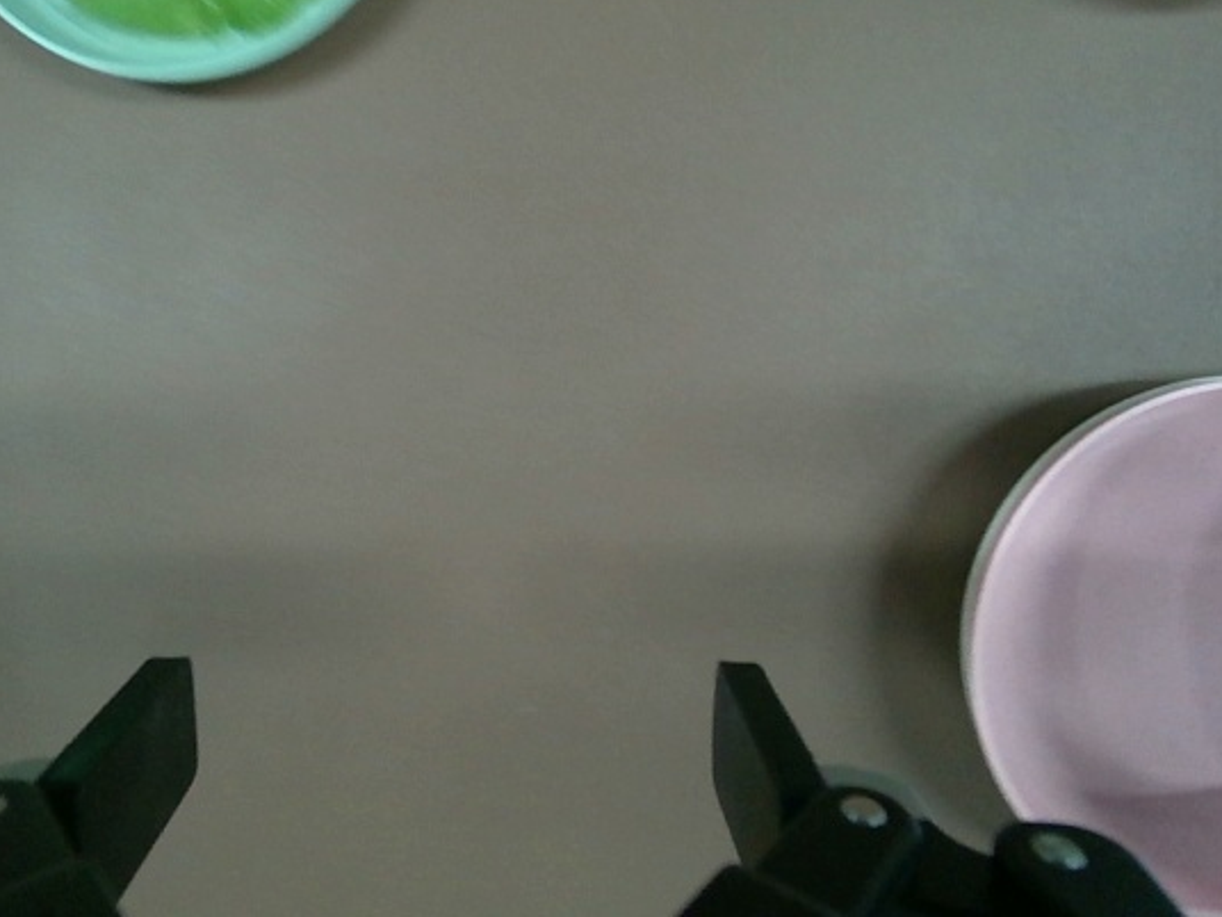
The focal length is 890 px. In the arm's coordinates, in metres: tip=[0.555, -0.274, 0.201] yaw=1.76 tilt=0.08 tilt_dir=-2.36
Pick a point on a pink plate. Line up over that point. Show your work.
Pink plate: pixel (1097, 619)
Where the gripper would land: (506, 521)
Gap right in the picture ≈ 0.222 m
Gap up in the picture ≈ -0.034 m
Picture right, in the arm's axes = (cos(yaw), sin(yaw)) = (cos(1.76), sin(1.76)) = (-0.188, 0.982)
Picture up, in the arm's axes = (-sin(yaw), cos(yaw)) = (-0.982, -0.188)
Move = gap right × picture right + gap up × picture up = 0.222 × (-0.188, 0.982) + (-0.034) × (-0.982, -0.188) = (-0.008, 0.224) m
Target = tip + move = (0.555, -0.274) + (-0.008, 0.224) = (0.547, -0.050) m
Distance to move = √((-0.008)² + 0.224²) = 0.224 m
Lined up to begin with (within 0.02 m)? 0.224 ≥ 0.02, so no
